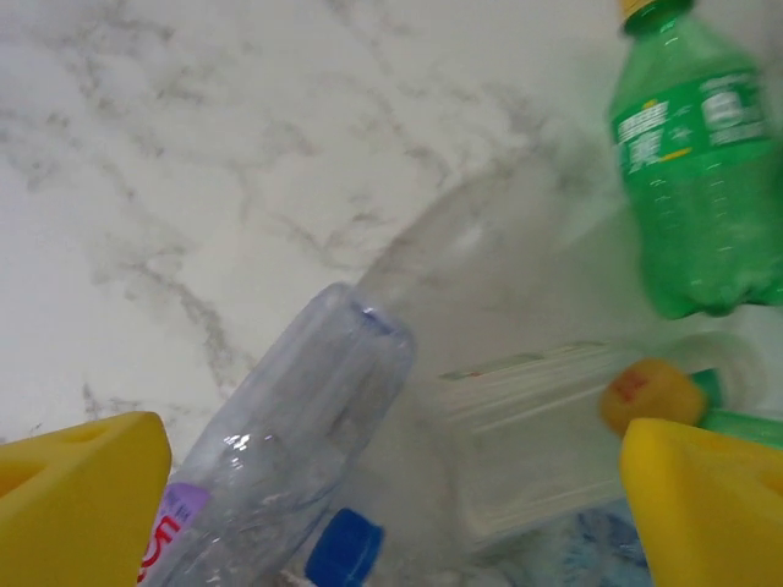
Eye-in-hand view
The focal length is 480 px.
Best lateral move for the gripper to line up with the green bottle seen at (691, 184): right.
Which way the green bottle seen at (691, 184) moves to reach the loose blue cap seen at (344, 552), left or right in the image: left.
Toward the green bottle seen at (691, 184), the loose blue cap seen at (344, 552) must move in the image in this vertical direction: up.
